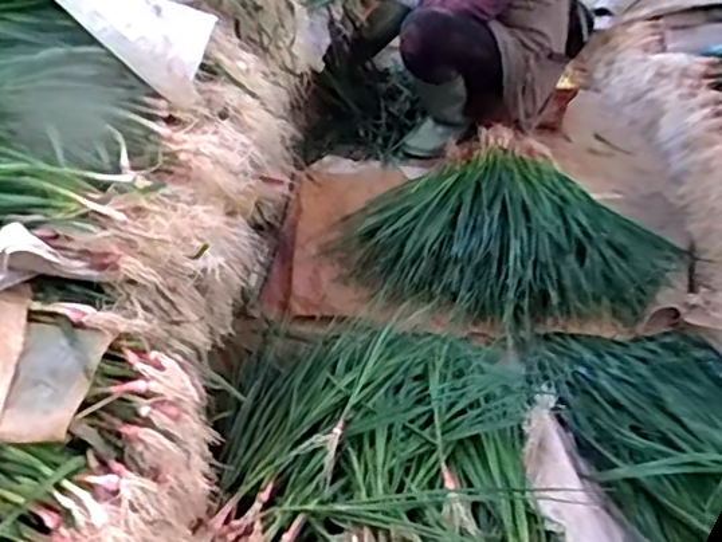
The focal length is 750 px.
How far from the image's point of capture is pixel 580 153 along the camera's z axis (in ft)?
6.262

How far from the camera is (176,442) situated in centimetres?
82.4

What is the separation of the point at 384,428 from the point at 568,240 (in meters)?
0.639

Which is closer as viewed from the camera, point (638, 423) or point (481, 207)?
point (638, 423)

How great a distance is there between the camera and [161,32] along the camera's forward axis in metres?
0.933

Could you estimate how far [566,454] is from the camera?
1030 millimetres

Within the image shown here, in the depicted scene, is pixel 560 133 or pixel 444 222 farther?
pixel 560 133

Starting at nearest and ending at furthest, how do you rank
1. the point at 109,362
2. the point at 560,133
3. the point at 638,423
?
the point at 109,362
the point at 638,423
the point at 560,133

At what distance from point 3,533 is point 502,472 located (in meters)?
0.611

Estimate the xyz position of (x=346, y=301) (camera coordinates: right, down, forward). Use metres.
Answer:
(-0.027, 0.057, 1.404)

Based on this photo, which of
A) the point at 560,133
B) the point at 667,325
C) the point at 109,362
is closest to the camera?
the point at 109,362

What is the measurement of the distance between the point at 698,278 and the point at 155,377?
43.73 inches

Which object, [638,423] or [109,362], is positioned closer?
[109,362]

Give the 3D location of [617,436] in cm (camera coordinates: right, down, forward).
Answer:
(37.9, 24.5, 110.0)

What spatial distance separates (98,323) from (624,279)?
97.2cm

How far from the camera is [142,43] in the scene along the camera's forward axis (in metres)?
0.934

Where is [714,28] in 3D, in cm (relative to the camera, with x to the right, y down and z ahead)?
(96.4, -66.0, 203.2)

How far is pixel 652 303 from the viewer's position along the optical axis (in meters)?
1.380

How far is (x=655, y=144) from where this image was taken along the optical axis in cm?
193.4

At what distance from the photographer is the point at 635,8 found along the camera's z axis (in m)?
2.193

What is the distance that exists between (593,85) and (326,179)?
91.5cm

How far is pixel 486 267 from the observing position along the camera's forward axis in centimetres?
138.6

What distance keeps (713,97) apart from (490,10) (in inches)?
22.71
